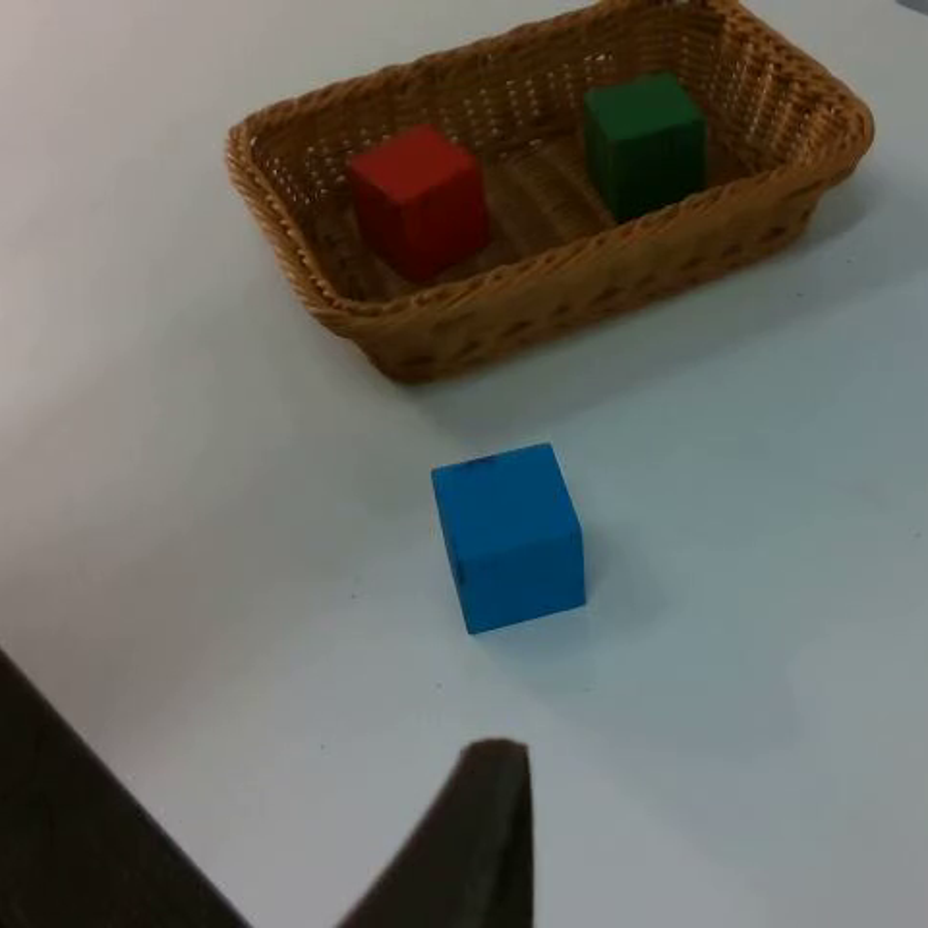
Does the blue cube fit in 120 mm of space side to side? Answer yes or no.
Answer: yes
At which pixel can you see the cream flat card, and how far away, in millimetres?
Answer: This photo doesn't show any cream flat card.
